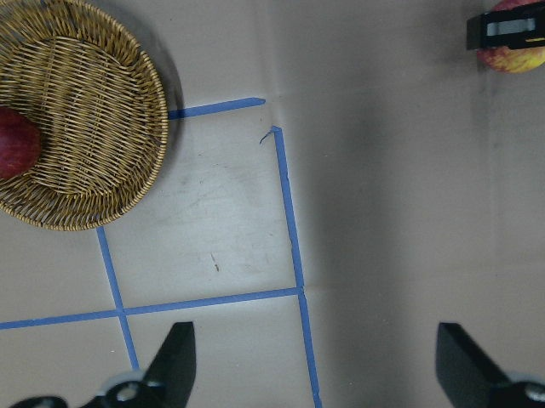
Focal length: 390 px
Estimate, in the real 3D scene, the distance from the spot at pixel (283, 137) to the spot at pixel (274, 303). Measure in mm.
Looks like 209 millimeters.
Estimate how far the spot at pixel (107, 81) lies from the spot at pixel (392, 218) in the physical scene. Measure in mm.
Roughly 368 millimeters.
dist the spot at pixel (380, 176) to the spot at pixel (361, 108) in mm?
82 millimeters or so.
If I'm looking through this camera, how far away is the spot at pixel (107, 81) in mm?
About 448 millimeters.
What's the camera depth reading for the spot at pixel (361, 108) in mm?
Maybe 447 millimeters.
